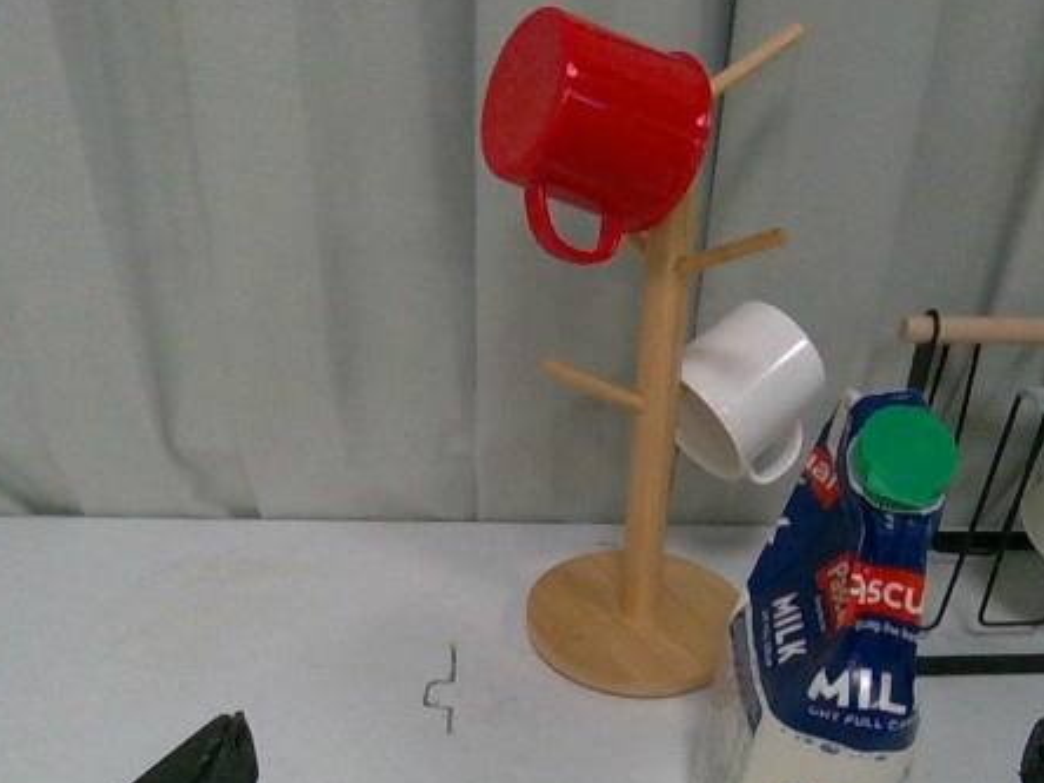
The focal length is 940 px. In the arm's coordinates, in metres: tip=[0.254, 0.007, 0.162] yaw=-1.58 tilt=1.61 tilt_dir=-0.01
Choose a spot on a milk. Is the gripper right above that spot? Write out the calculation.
Milk: at (821, 704)
Going straight down, the gripper lands: below the image
Gap right in the image ≈ 0.086 m
Gap up in the image ≈ 0.155 m
Image right, in the arm's axes = (cos(yaw), sin(yaw)) = (cos(-1.58), sin(-1.58)) = (-0.009, -1.000)
Image up, in the arm's axes = (-sin(yaw), cos(yaw)) = (1.000, -0.009)
Move = gap right · image right + gap up · image up = 0.086 · (-0.009, -1.000) + 0.155 · (1.000, -0.009) = (0.154, -0.087) m
Target = tip + move = (0.254, 0.007) + (0.154, -0.087) = (0.408, -0.080) m
Distance to move = √(0.154² + (-0.087)²) = 0.177 m
Lined up (within 0.02 m)? 0.177 ≥ 0.02, so no
